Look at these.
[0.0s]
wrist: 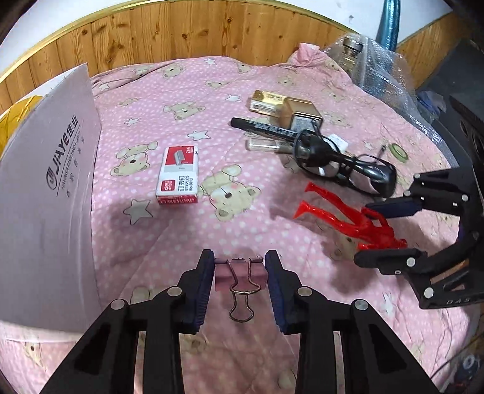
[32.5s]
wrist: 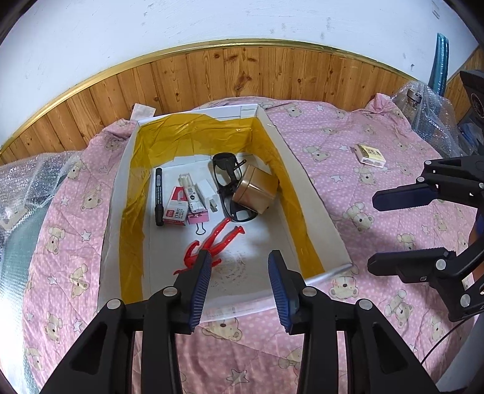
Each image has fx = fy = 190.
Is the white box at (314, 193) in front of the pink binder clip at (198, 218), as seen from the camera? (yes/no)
yes
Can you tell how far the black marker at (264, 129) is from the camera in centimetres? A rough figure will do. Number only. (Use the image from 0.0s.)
24
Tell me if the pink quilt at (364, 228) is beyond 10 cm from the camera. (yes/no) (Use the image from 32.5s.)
yes
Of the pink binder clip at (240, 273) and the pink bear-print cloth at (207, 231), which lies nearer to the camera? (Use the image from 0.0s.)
pink binder clip
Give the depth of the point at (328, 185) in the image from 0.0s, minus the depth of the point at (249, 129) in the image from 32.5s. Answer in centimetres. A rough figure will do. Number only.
-15
